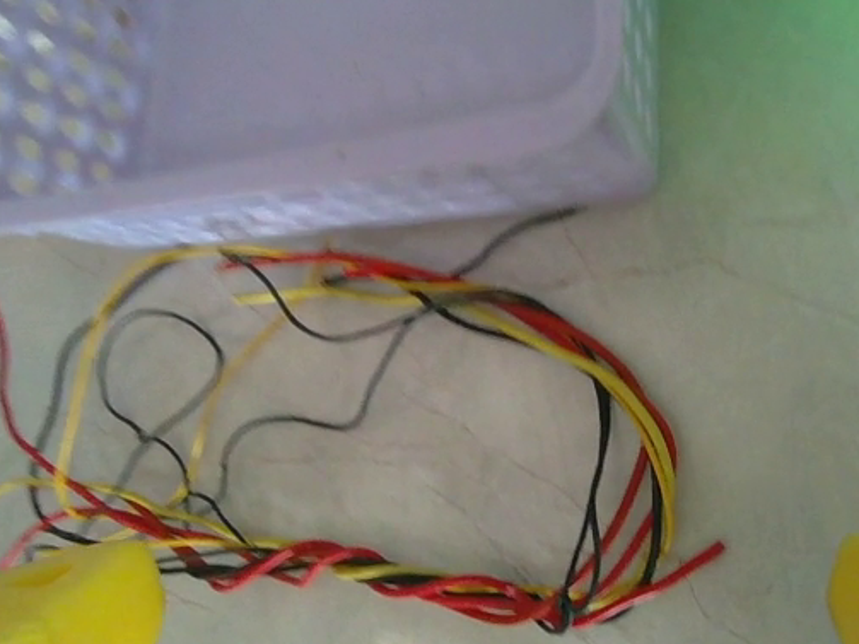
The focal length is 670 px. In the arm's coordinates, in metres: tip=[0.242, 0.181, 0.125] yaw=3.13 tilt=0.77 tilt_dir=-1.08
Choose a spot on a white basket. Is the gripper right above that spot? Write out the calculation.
White basket: pixel (214, 74)
Going straight down, the gripper lands at: (652, 514)
Offset right in the picture ≈ -0.183 m
Offset up in the picture ≈ 0.184 m
Picture right, in the arm's axes = (cos(yaw), sin(yaw)) = (cos(3.13), sin(3.13)) = (-1.000, 0.012)
Picture up, in the arm's axes = (-sin(yaw), cos(yaw)) = (-0.012, -1.000)
Move = offset right × picture right + offset up × picture up = -0.183 × (-1.000, 0.012) + 0.184 × (-0.012, -1.000) = (0.181, -0.186) m
New position = tip + move = (0.242, 0.181) + (0.181, -0.186) = (0.423, -0.005) m
Length of the move = √(0.181² + (-0.186)²) = 0.260 m
Lined up (within 0.02 m)? 0.260 ≥ 0.02, so no
